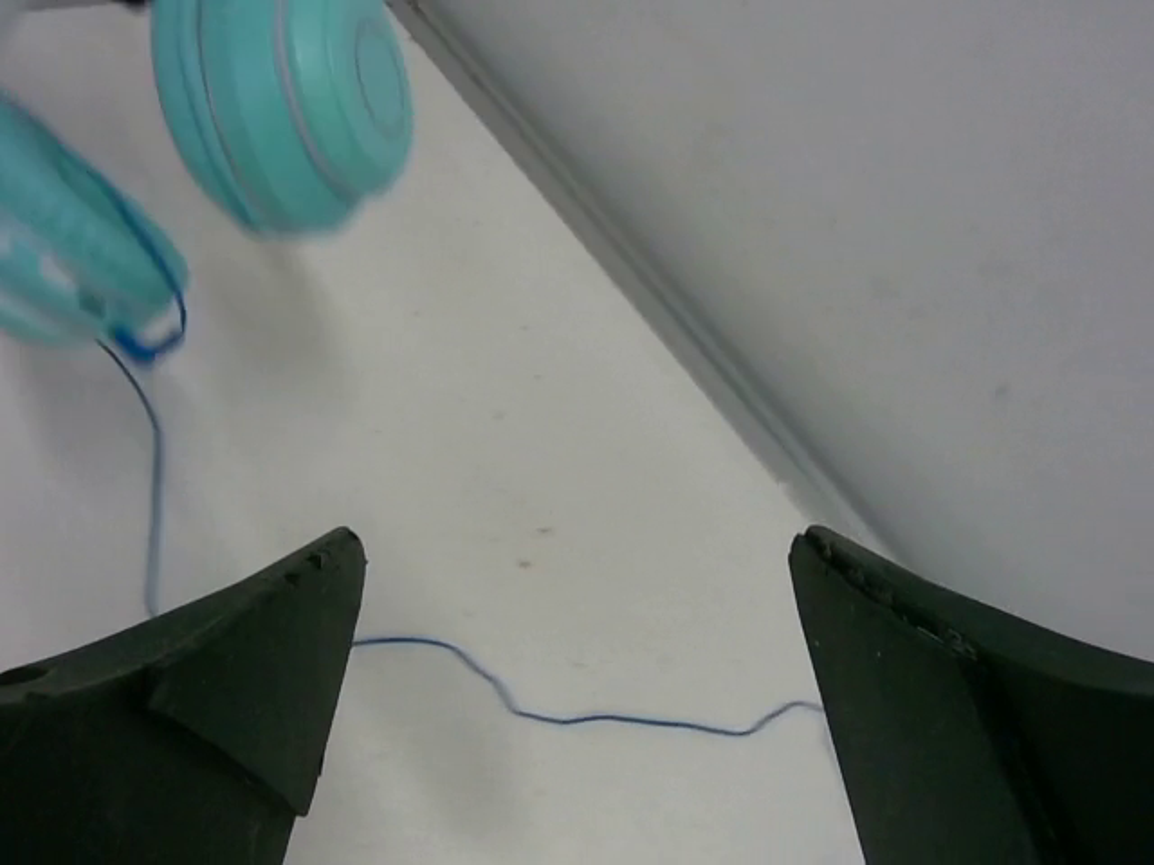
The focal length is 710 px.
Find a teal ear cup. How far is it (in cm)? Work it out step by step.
Location: (285, 103)
Opposite edges: (166, 117), (412, 117)
Apparent size = 412 - 166 = 246 px
Real size ≈ 7.4 cm
Depth = focal length · real size / apparent size = 710 · 7.4 / 246 = 21.4 cm
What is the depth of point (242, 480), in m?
0.413
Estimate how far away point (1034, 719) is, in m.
0.070
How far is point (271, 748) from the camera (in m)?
0.104
